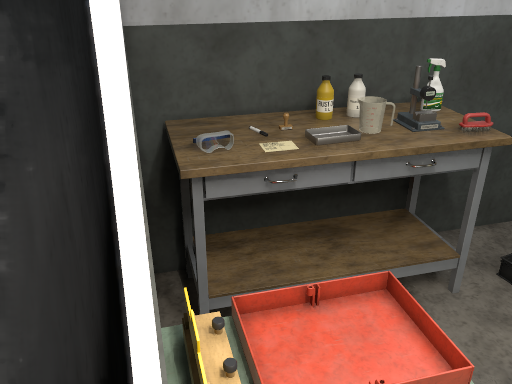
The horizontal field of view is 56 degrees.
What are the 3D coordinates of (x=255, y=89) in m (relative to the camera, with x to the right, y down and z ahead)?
(-0.003, -0.521, 2.429)

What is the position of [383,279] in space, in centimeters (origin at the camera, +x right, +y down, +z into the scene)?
(32.3, 22.2, 121.1)

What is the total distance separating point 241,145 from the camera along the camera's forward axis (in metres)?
2.055

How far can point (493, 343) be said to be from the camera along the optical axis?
7.357ft

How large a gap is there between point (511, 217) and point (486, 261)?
62.0cm

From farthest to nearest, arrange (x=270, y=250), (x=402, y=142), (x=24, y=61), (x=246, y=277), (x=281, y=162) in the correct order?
(x=270, y=250)
(x=246, y=277)
(x=402, y=142)
(x=281, y=162)
(x=24, y=61)

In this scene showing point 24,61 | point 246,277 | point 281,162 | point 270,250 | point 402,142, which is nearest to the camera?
point 24,61

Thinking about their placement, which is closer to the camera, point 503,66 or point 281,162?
point 281,162

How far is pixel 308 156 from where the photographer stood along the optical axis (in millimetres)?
1940

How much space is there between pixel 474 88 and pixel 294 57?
112.9 centimetres

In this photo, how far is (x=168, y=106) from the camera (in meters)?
2.352

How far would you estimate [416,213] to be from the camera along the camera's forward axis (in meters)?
3.050

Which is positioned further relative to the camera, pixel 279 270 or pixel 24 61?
pixel 279 270

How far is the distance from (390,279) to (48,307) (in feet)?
3.005

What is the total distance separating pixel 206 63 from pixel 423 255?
4.803 ft

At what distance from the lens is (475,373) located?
2079mm

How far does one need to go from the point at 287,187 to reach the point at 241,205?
708mm

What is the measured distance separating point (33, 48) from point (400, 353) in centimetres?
90.1

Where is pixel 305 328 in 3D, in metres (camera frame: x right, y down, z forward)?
(0.114, 0.313, 1.097)

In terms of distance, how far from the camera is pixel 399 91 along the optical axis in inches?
104.20

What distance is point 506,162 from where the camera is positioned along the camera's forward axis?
3.063 metres

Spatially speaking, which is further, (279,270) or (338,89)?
(338,89)

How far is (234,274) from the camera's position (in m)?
2.317
